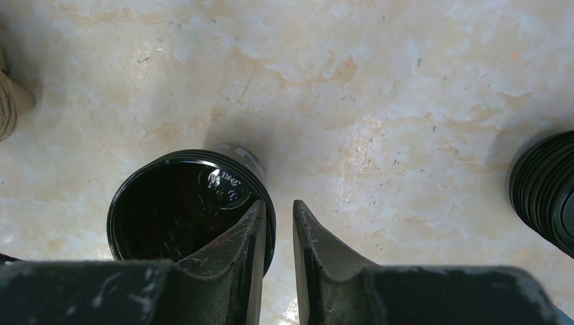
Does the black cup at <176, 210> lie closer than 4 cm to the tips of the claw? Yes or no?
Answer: No.
